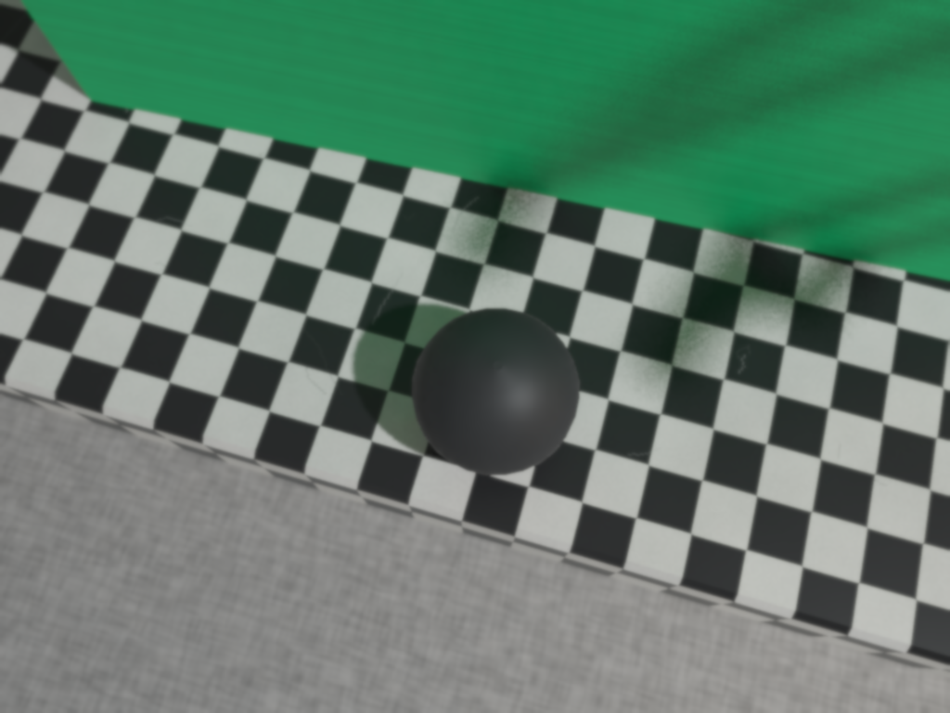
Depth of point (x=519, y=361) from the viewer (centimeters)? A rough figure will do. Write numbers in words.
Answer: nineteen centimetres
Work out how far the ball located at (x=495, y=391) is from point (x=837, y=193). (Unit: centimeters) A rough figure will do. Write numbers in words.
Answer: ten centimetres
The ball located at (x=495, y=391) is how far from the camera (centimeters)? A rough figure will do. Write numbers in words.
Answer: nineteen centimetres
